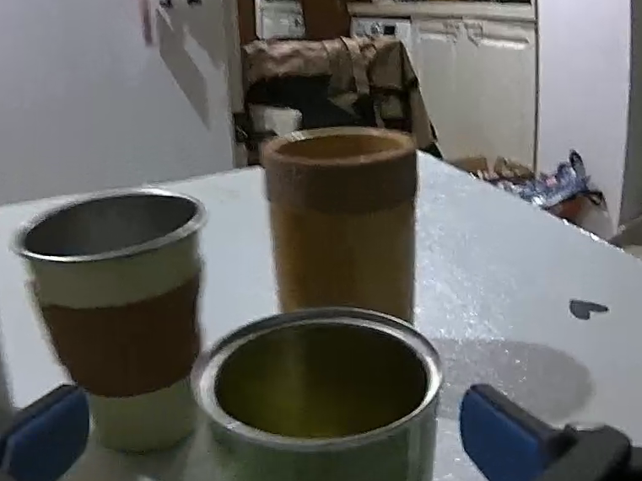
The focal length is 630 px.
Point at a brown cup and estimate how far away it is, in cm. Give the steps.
Position in the image: (339, 186)
Edges: (270, 221), (415, 225)
Size in the image = √((415 − 270)² + (225 − 221)²) = 145 px
True size ≈ 6.6 cm
Distance = focal length × true size ÷ size in the image = 630 × 6.6 ÷ 145 = 28.7 cm
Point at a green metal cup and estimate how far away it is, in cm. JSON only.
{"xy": [315, 403], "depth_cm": 21.6}
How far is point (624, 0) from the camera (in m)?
1.39
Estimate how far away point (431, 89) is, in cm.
257.6
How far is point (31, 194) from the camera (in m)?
1.23
